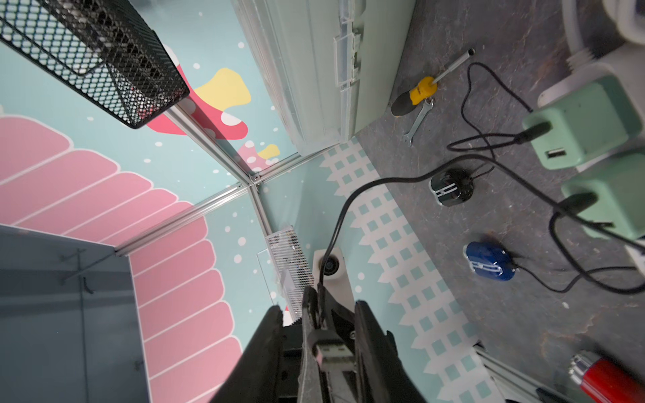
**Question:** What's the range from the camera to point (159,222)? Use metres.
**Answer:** Around 0.836 m

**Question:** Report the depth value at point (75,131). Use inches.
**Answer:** Around 17.9 in

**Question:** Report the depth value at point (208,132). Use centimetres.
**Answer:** Around 57.8 cm

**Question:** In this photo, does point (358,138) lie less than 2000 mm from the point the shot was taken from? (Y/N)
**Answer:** Y

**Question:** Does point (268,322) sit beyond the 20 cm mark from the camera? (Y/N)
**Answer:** N

